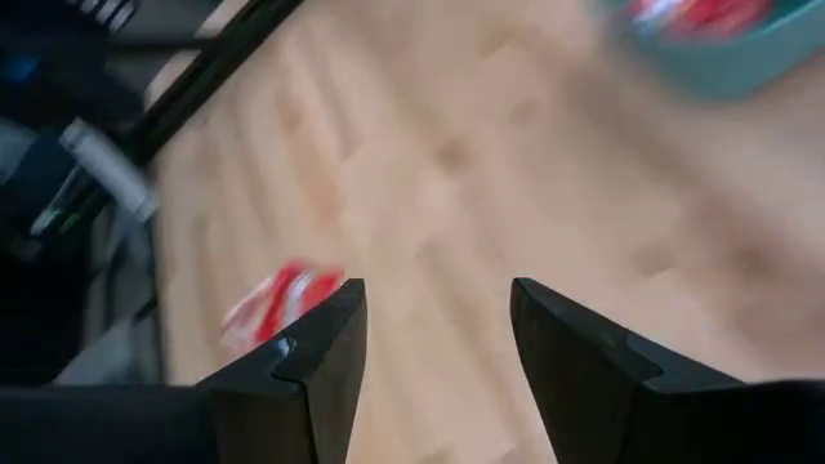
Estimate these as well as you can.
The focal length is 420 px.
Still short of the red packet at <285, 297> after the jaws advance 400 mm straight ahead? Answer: no
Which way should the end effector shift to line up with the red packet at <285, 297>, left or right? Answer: Left for the red packet at <285, 297>.
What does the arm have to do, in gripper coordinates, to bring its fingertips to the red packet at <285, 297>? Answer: Go 127 mm to the left, 138 mm down and 244 mm forward.
